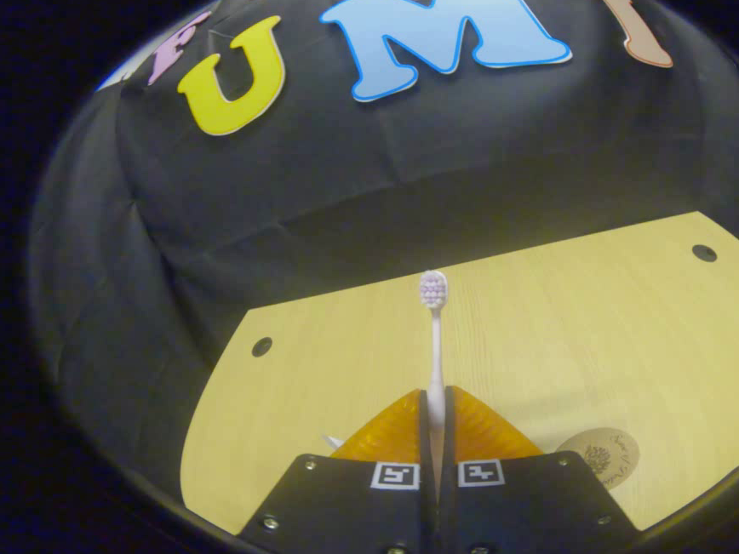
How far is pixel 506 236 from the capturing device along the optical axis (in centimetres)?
44.9

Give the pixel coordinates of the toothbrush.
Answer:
(434, 338)

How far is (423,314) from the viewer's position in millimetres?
423

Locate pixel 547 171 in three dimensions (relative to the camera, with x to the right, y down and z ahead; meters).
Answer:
(0.277, -0.200, 0.344)

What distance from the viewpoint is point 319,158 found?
43.7 cm

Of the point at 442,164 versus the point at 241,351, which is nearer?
the point at 442,164

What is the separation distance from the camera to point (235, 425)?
14.63 inches

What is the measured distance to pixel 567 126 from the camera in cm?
27.9

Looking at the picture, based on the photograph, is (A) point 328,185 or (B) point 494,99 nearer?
(B) point 494,99

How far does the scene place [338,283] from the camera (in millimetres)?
627

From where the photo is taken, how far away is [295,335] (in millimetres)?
514

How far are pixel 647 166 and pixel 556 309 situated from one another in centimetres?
36.7

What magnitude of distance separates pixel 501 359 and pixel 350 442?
26.8 centimetres

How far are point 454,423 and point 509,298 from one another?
1.073 ft

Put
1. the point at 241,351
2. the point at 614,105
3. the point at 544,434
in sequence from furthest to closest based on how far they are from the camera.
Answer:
the point at 241,351, the point at 614,105, the point at 544,434

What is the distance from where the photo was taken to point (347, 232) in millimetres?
529

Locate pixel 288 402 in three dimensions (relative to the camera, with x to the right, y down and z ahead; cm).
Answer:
(-13.8, 21.6, 37.6)

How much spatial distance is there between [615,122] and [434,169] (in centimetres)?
33.6
